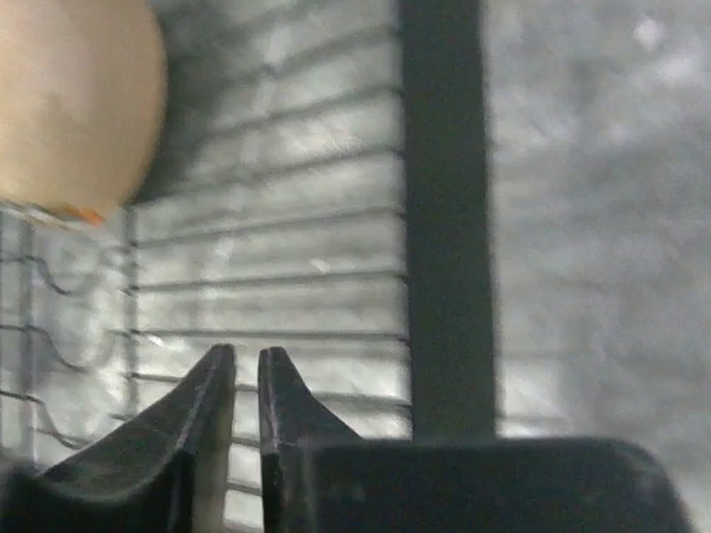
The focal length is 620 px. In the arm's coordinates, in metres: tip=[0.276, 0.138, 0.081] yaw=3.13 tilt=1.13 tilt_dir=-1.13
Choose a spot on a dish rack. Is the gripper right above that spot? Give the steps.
Dish rack: pixel (298, 238)
Going straight down, the gripper lands at: (397, 351)
Offset right in the image ≈ -0.039 m
Offset up in the image ≈ 0.041 m
Image right, in the arm's axes = (cos(yaw), sin(yaw)) = (cos(3.13), sin(3.13)) = (-1.000, 0.012)
Image up, in the arm's axes = (-sin(yaw), cos(yaw)) = (-0.012, -1.000)
Move = offset right × image right + offset up × image up = -0.039 × (-1.000, 0.012) + 0.041 × (-0.012, -1.000) = (0.039, -0.041) m
New position = tip + move = (0.276, 0.138) + (0.039, -0.041) = (0.315, 0.097) m
Length of the move = √(0.039² + (-0.041)²) = 0.057 m
Lined up (within 0.02 m)? 0.057 ≥ 0.02, so no
